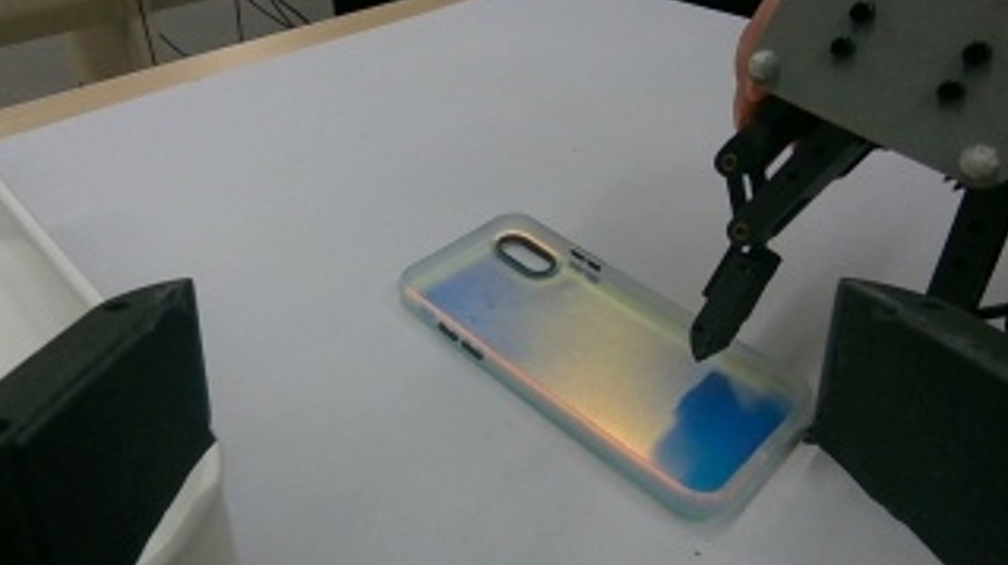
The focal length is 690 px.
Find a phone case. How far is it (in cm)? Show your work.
Pixel: (567, 329)
Edge pixels: (433, 255), (773, 467)
Span in the image = sqrt((773 - 433)^2 + (467 - 255)^2) = 401 px
Real span ≈ 15.3 cm
Depth = focal length * real span / span in the image = 690 * 15.3 / 401 = 26.3 cm
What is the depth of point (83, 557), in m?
0.07
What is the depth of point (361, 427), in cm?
22.3
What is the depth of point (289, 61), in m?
0.49
